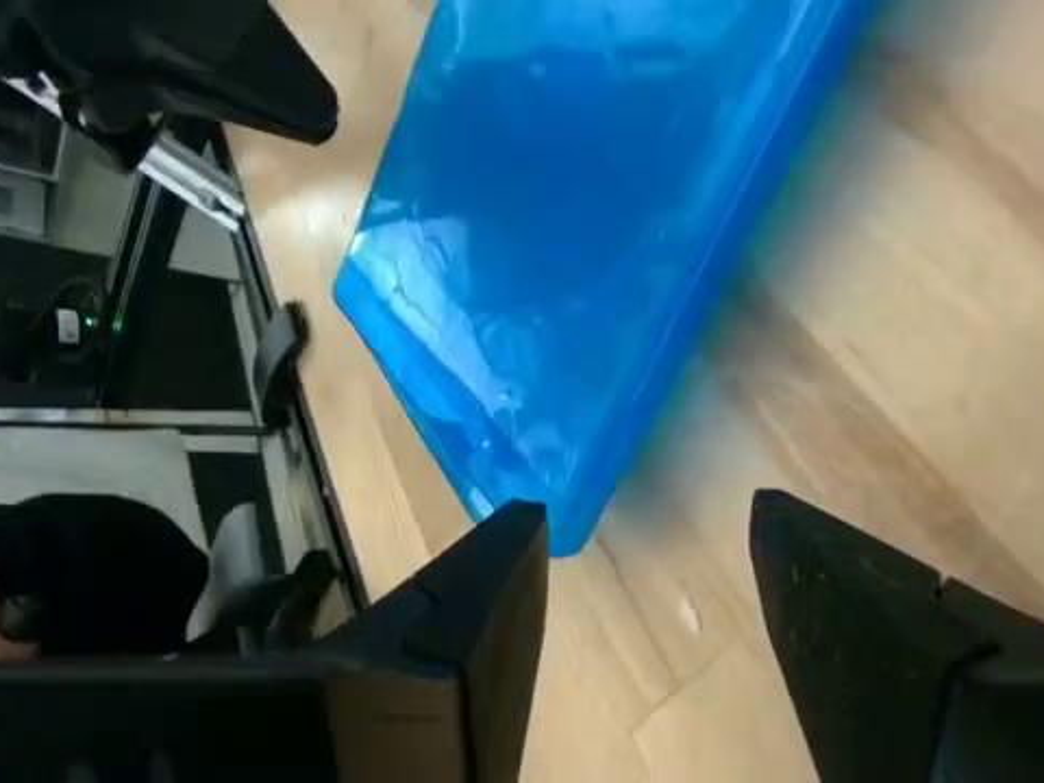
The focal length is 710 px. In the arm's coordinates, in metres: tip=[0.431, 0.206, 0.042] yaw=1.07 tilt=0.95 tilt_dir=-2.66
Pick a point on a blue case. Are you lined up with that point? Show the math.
Blue case: pixel (597, 133)
Where the gripper would land if lowered straight down: (804, 508)
Offset right in the image ~ -0.039 m
Offset up in the image ~ 0.084 m
Image right, in the arm's axes = (cos(yaw), sin(yaw)) = (cos(1.07), sin(1.07)) = (0.480, 0.877)
Image up, in the arm's axes = (-sin(yaw), cos(yaw)) = (-0.877, 0.480)
Move = offset right * image right + offset up * image up = -0.039 * (0.480, 0.877) + 0.084 * (-0.877, 0.480) = (-0.092, 0.006) m
Goal = tip + move = (0.431, 0.206) + (-0.092, 0.006) = (0.339, 0.212) m
Distance to move = sqrt((-0.092)**2 + 0.006**2) = 0.092 m
Lined up (within 0.02 m)? 0.092 >= 0.02, so no
